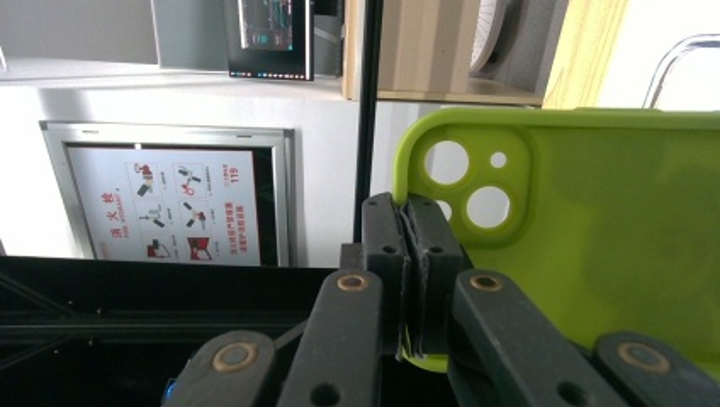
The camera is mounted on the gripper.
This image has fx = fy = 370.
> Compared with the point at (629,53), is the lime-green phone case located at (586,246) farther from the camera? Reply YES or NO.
NO
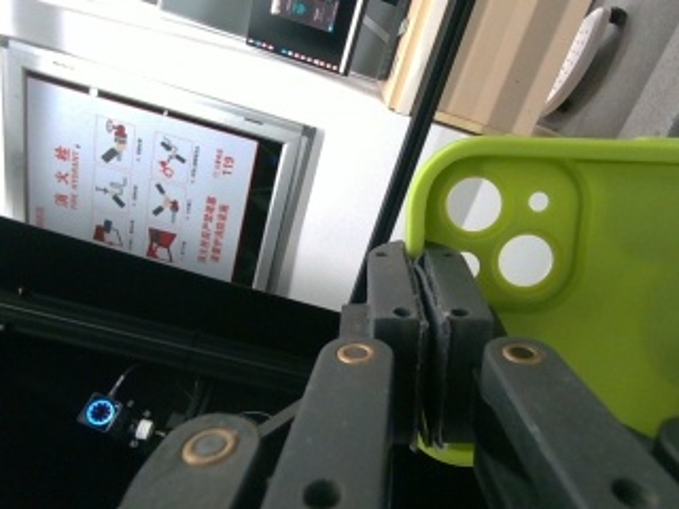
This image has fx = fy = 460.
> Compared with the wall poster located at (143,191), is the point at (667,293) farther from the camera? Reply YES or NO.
NO
